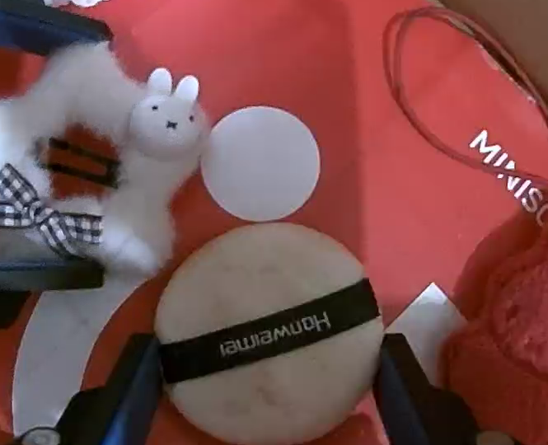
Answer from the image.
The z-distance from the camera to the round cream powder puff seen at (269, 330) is 114mm.
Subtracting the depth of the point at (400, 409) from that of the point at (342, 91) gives 44mm.
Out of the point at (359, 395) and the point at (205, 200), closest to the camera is the point at (359, 395).
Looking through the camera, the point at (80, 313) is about 124mm away.
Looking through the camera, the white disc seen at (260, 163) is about 134mm away.
